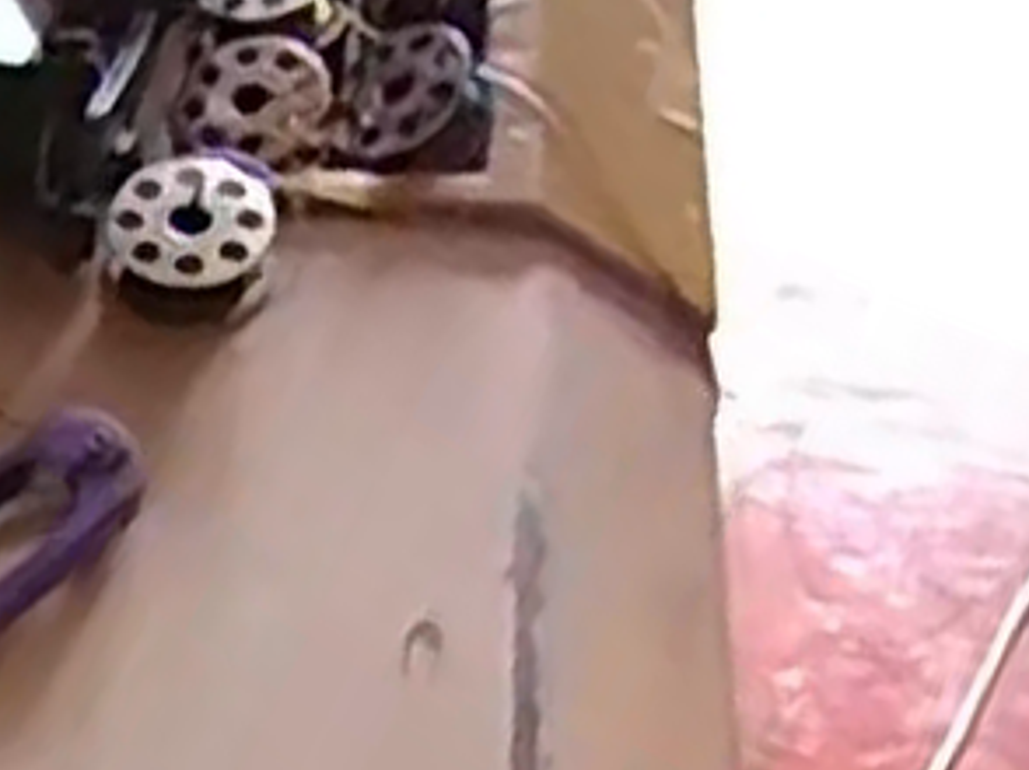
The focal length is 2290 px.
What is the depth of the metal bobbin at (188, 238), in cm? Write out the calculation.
Edges: (98, 238), (277, 238)
Actual size ≈ 2.7 cm
Size in pixels = 277 - 98 = 179 px
Distance = focal length · actual size / size in pixels = 2290 · 2.7 / 179 = 34.5 cm
